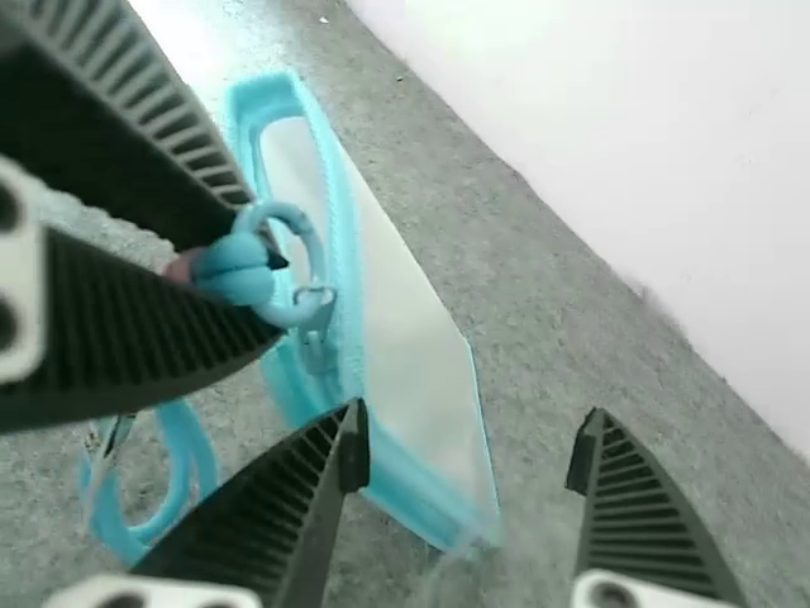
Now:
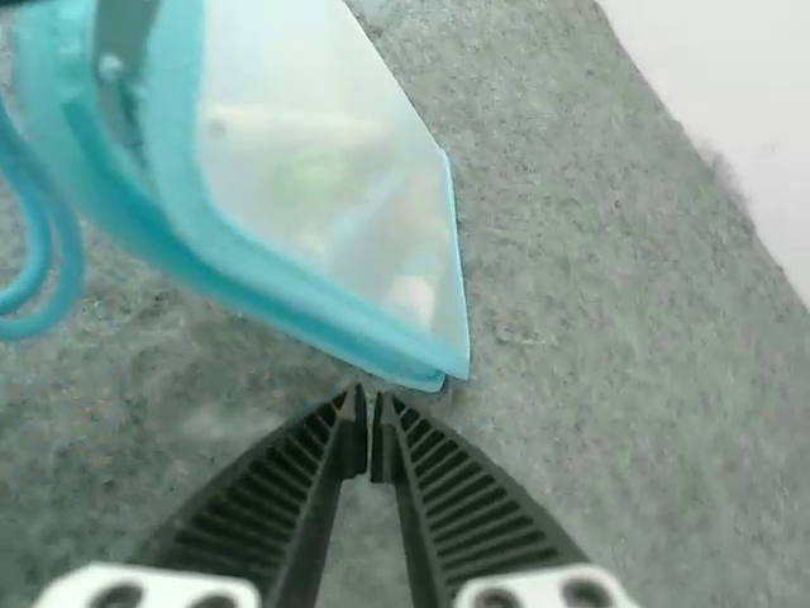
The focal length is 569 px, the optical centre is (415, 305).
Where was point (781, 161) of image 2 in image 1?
[698, 286]
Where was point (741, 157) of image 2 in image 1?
[664, 286]
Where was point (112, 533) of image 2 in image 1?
out of view
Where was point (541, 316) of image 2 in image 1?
[503, 458]
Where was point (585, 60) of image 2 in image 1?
[513, 220]
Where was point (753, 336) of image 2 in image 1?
[710, 449]
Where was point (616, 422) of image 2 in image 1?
hidden
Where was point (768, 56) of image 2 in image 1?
[665, 201]
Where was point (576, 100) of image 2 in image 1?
[510, 255]
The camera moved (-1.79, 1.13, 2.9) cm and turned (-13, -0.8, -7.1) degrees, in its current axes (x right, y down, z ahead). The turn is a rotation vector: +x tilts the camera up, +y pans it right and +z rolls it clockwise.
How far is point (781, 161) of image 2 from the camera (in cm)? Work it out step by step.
Same point in image 1: (698, 286)
Lens distortion: small
With the camera's turn undone = (698, 286) rotated by (13, 0.8, 7.1) degrees = (724, 191)
Parallax in x = 724 - 781 = -57 px
Pixels from centre = 724 - 415 = 309 px
Depth = (focal length * move right - pixels from centre * move ahead) / parallax = (569 * (-1.79) - 309 * 2.9) / (-57) = (-1018.51 - 896.1) / (-57) = -1914.61 / (-57) = 33.6 cm
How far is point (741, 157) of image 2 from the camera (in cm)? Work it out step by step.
Same point in image 1: (664, 286)
Lens distortion: small
With the camera's turn undone = (664, 286) rotated by (13, 0.8, 7.1) degrees = (689, 186)
Parallax in x = 689 - 741 = -52 px
Pixels from centre = 689 - 415 = 274 px
Depth = (focal length * move right - pixels from centre * move ahead) / parallax = (569 * (-1.79) - 274 * 2.9) / (-52) = (-1018.51 - 794.6) / (-52) = -1813.11 / (-52) = 34.9 cm
